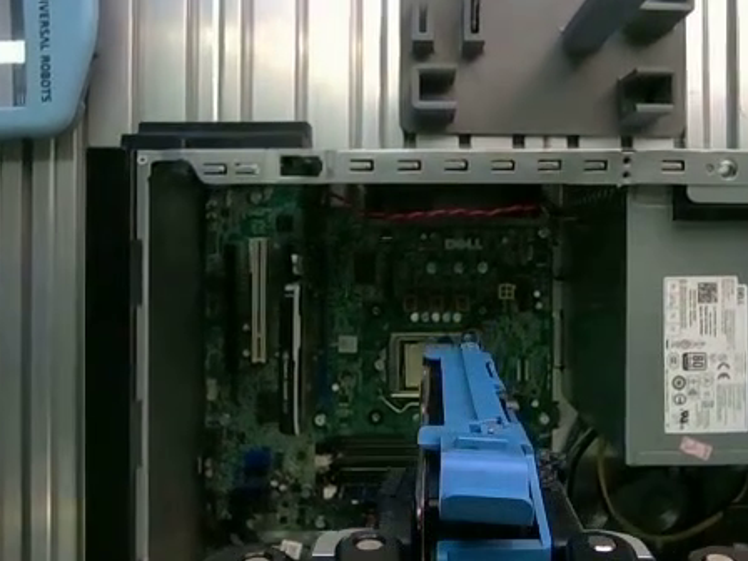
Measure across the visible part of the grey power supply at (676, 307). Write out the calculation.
Actual size ≈ 12.1 cm
Edge pixels: (676, 219), (676, 463)
Apparent size = 463 - 219 = 244 px
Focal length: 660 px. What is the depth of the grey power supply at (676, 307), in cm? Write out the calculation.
Distance = focal length * actual size / apparent size = 660 * 12.1 / 244 = 32.7 cm
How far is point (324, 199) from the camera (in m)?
0.460
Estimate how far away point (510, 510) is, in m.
0.119
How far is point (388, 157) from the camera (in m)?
0.308
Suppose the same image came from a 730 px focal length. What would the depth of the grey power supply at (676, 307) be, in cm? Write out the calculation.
Distance = focal length * actual size / apparent size = 730 * 12.1 / 244 = 36.2 cm
